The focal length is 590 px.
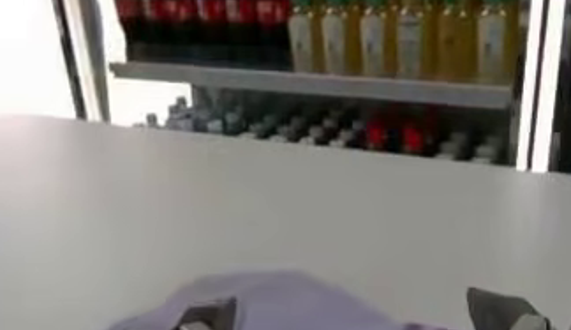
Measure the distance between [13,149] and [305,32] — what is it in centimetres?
62.0

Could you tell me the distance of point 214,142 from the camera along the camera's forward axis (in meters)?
0.635

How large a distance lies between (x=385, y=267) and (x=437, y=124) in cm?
87.3

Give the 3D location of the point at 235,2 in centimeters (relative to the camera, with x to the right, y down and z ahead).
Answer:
(-9.7, -32.0, 117.9)

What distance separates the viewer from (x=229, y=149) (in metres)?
0.614

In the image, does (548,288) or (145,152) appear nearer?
(548,288)

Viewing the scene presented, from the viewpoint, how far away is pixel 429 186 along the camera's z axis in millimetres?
496

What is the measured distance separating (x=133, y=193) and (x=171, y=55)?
827 millimetres

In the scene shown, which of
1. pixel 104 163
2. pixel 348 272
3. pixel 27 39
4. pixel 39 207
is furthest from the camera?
pixel 27 39

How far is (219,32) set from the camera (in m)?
1.232

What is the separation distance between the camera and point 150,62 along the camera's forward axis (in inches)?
51.80

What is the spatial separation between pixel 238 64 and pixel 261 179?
735mm

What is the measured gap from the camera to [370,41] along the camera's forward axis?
1078 millimetres

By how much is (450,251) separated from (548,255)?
67 mm

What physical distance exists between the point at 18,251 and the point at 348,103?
3.285ft

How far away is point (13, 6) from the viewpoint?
2315mm

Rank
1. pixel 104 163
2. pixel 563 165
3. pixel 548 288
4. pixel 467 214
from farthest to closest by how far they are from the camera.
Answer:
1. pixel 563 165
2. pixel 104 163
3. pixel 467 214
4. pixel 548 288

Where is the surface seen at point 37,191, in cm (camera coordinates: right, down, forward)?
(-22.5, 2.5, 55.6)

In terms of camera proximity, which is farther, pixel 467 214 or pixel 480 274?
pixel 467 214

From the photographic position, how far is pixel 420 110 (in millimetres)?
1208

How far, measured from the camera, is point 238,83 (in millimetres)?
1236

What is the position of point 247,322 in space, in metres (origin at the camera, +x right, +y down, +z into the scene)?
(-0.022, 0.093, 0.349)

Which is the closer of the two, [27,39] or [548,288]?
[548,288]
